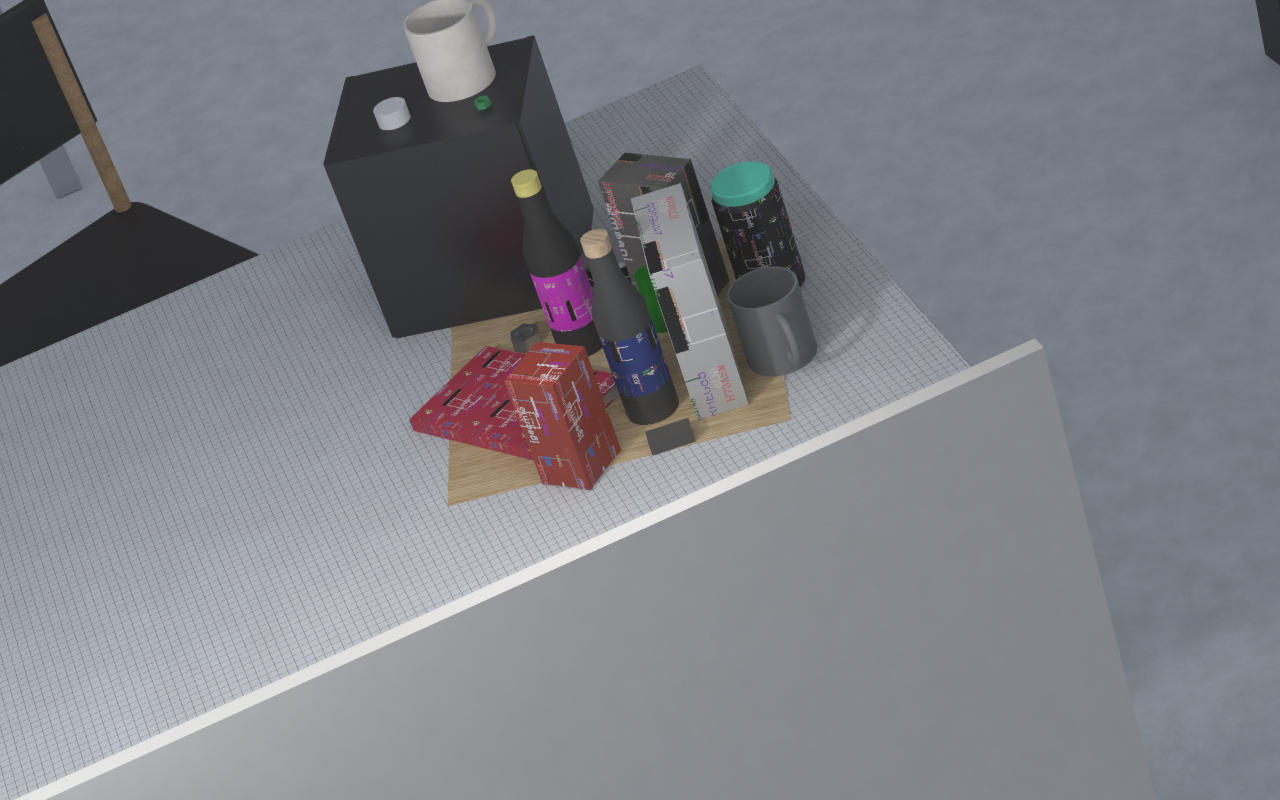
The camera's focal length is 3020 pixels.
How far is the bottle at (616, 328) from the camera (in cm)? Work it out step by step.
Real size: about 5.9 cm
Opposite edges: (598, 335), (650, 317)
Apparent size = sqrt((650 - 598)^2 + (335 - 317)^2) = 55 px
Distance = focal length * real size / apparent size = 3020 * 5.9 / 55 = 324.0 cm
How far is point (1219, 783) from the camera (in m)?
3.833
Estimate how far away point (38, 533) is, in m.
3.470
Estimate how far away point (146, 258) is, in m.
4.741
